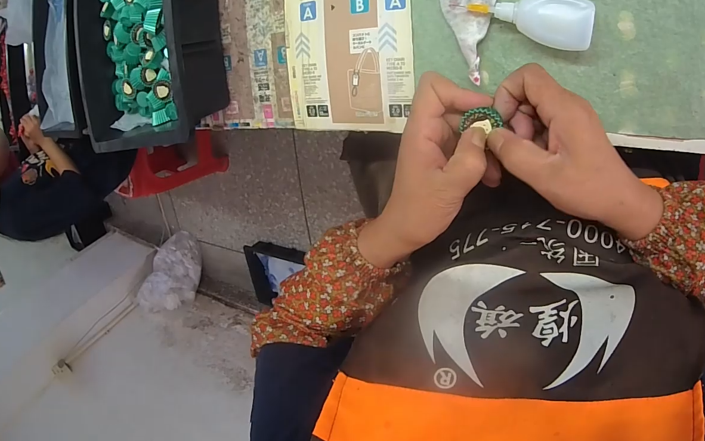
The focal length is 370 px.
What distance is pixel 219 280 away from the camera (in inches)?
79.31

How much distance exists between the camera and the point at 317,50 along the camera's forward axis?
34.1cm

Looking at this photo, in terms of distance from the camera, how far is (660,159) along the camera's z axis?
0.498 metres

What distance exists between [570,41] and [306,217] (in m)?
1.344

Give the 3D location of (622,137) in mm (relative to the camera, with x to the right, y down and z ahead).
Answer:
(227, -66, 245)

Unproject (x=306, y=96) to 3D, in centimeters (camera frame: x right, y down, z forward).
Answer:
(-5.1, -12.8, 37.0)

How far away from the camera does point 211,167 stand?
1.491 metres

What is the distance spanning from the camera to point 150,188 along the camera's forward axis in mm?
1220

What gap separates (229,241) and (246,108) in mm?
1535

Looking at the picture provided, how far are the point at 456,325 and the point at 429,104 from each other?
0.158 m

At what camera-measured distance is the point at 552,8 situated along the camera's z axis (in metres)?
0.206

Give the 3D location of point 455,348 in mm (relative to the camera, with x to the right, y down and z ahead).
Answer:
(66, 89, 234)

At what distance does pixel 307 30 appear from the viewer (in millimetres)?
335

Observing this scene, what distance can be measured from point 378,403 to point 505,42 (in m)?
0.297

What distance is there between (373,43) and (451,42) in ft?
0.243

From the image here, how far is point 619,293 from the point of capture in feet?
0.673

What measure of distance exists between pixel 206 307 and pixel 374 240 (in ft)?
6.040

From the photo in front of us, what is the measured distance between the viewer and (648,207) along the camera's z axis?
0.196 m
